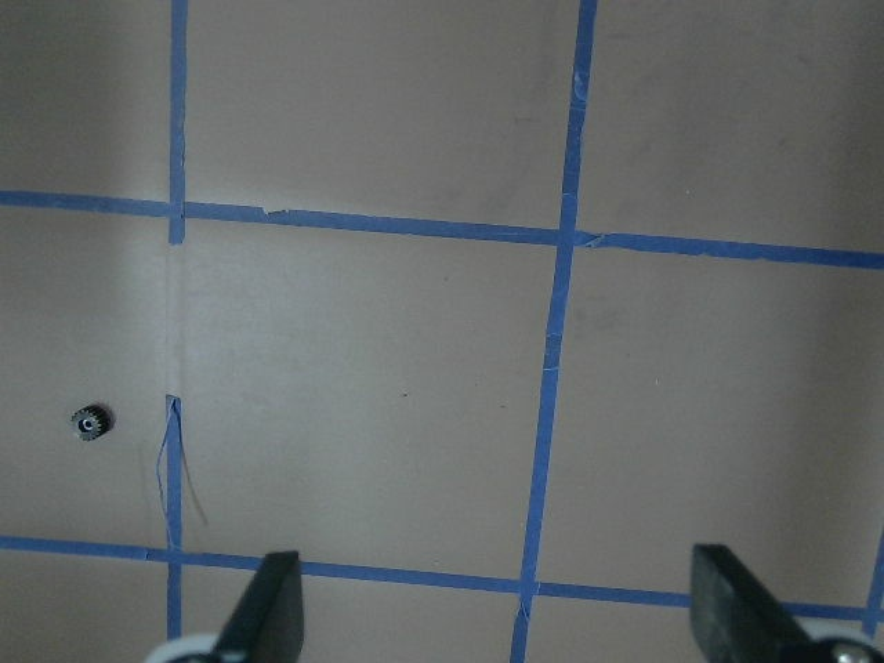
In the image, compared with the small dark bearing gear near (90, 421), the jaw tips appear lower.
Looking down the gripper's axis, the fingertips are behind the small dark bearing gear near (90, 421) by 26 centimetres.
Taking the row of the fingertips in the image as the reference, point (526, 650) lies below it.
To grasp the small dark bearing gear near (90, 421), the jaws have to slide left.
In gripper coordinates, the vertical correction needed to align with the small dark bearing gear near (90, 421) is 3 centimetres down.
